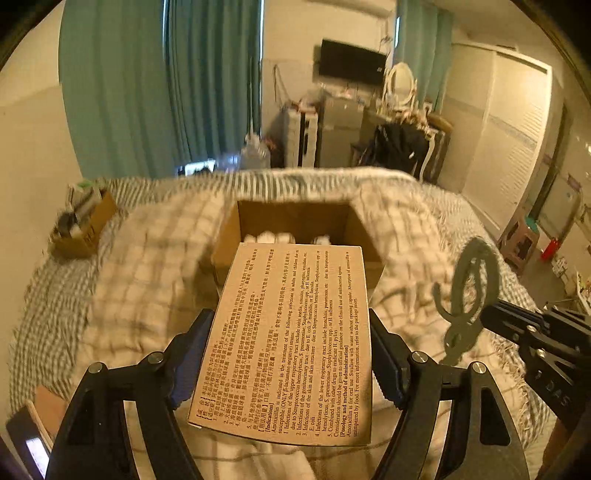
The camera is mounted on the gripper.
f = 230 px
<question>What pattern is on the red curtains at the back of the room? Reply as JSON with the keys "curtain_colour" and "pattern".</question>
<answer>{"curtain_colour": "blue-green, not red", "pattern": "none visible"}</answer>
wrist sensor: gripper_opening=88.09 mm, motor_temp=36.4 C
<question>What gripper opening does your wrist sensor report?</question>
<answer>The gripper opening is reported as 88.09 mm.</answer>
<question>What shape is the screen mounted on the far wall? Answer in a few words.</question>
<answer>Rectangular</answer>
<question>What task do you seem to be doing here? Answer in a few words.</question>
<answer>Moving a printed box over the bed</answer>
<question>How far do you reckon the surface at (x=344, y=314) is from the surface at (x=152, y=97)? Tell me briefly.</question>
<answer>211.0 cm</answer>
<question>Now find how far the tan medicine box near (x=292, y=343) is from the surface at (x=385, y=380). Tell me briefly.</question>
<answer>It's about 4.1 cm.</answer>
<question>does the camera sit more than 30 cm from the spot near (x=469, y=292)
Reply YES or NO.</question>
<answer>YES</answer>
